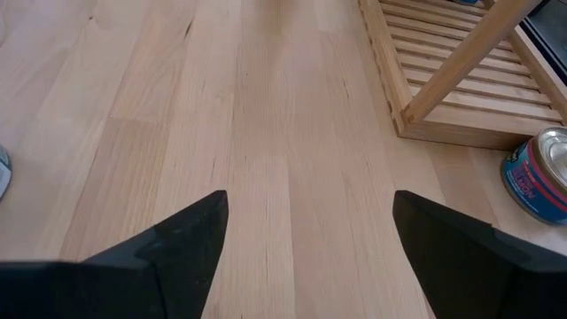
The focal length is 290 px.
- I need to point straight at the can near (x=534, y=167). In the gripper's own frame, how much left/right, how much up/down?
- 8.1 inches to the right / 1.4 inches down
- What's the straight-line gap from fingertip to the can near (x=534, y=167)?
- Around 9.7 inches
